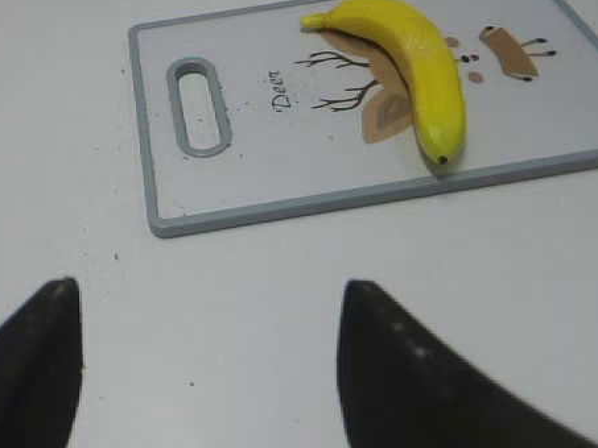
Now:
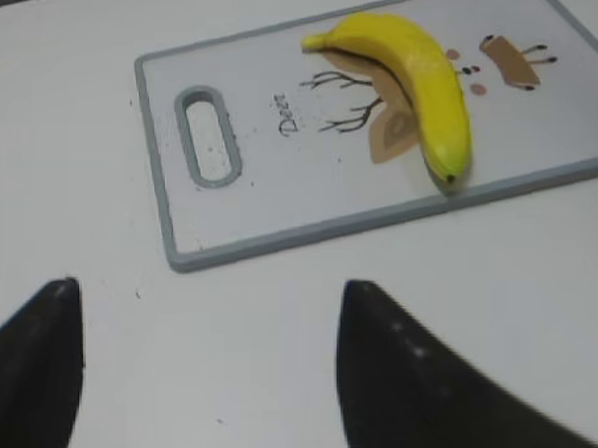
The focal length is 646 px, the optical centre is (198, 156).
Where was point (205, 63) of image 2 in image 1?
[201, 36]
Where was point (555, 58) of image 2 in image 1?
[554, 52]
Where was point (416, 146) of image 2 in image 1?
[409, 128]
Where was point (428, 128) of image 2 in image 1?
[423, 111]
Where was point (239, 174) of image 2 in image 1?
[228, 145]
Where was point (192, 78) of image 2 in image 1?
[186, 50]
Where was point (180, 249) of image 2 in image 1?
[162, 215]
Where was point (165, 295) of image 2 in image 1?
[145, 261]
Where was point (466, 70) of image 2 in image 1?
[465, 58]
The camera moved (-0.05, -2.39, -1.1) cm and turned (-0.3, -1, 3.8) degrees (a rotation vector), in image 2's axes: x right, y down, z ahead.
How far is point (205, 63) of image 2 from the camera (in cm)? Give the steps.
In image 1: (201, 36)
Lens distortion: small
With the camera's turn undone = (201, 36) rotated by (0.3, 1, -3.8) degrees = (204, 32)
Parallax in y = 32 − 63 = -31 px
Pixels from centre = 32 − 156 = -124 px
Depth = (focal length × move down − pixels from centre × move ahead) / parallax = (646 × (-2.39) − (-124) × (-1.1)) / (-31) = (-1543.94 − 136.4) / (-31) = -1680.34 / (-31) = 54.2 cm
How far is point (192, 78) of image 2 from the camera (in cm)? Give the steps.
In image 1: (186, 50)
Lens distortion: small
With the camera's turn undone = (186, 50) rotated by (0.3, 1, -3.8) degrees = (190, 47)
Parallax in y = 47 − 78 = -31 px
Pixels from centre = 47 − 156 = -109 px
Depth = (focal length × move down − pixels from centre × move ahead) / parallax = (646 × (-2.39) − (-109) × (-1.1)) / (-31) = (-1543.94 − 119.9) / (-31) = -1663.84 / (-31) = 53.7 cm
